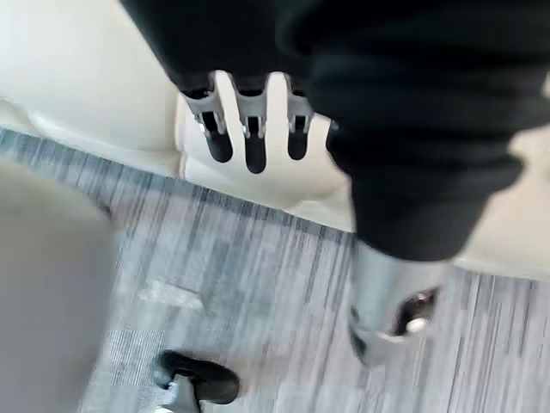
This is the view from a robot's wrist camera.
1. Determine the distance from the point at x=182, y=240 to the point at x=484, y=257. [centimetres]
54.5
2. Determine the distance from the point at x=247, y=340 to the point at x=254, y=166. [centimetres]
52.9
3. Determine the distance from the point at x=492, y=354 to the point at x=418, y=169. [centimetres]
110.1
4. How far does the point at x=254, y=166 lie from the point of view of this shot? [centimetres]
16.8
